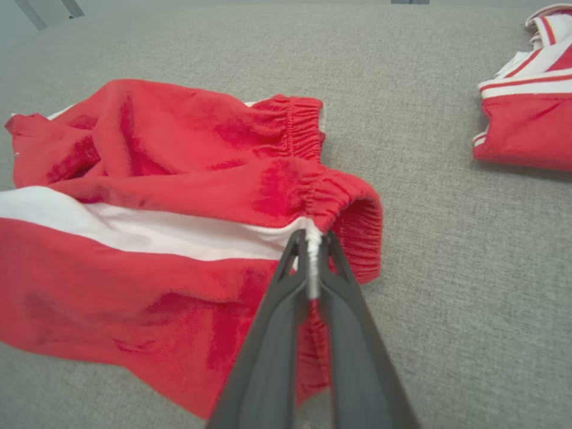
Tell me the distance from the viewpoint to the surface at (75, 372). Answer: about 163 mm
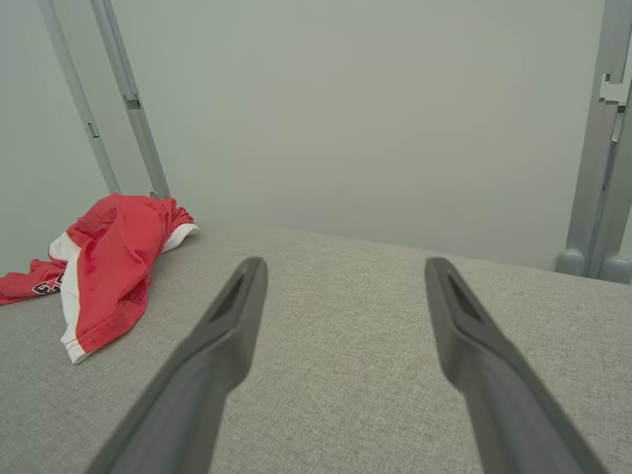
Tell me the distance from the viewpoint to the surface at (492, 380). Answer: about 71 mm
